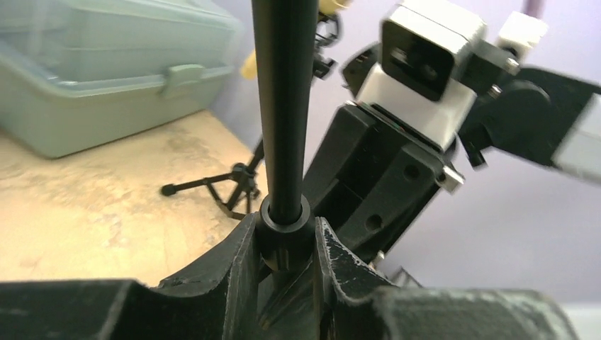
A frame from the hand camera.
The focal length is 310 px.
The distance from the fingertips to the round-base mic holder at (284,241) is 39 mm.
